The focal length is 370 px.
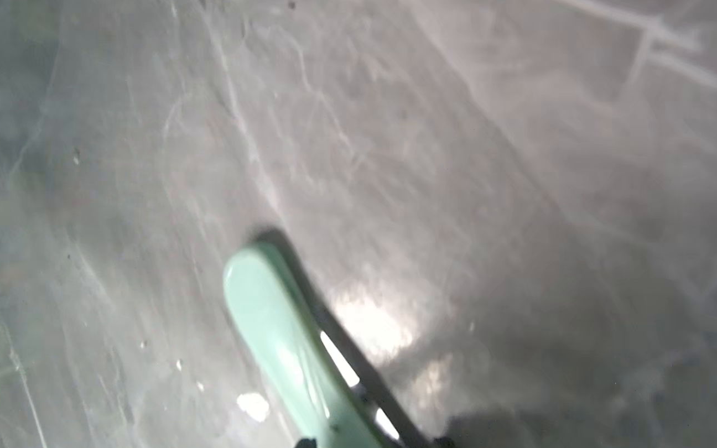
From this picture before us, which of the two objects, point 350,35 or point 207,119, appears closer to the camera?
point 350,35

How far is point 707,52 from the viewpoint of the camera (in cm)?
6.8

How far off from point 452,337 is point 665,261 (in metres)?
0.04

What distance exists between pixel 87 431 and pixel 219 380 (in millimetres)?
100

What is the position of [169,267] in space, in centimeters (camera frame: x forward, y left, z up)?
(13.7, 7.0, -1.5)

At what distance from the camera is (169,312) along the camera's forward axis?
13.9 cm

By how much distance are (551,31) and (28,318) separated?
0.818ft

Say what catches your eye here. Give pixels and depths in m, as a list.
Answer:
- mint knife (275, 315): 0.107 m

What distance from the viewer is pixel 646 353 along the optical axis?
0.07m

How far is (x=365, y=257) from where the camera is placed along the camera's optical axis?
0.330ft

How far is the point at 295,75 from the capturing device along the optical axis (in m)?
0.11

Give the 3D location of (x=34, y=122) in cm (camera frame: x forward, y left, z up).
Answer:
(17.0, 14.5, 4.2)

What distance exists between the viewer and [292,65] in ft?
0.35

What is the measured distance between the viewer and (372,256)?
0.327ft

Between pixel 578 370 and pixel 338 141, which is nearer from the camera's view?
pixel 578 370

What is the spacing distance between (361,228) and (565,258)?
1.92 inches

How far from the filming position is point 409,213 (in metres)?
0.09

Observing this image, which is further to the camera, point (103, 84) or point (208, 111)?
point (103, 84)
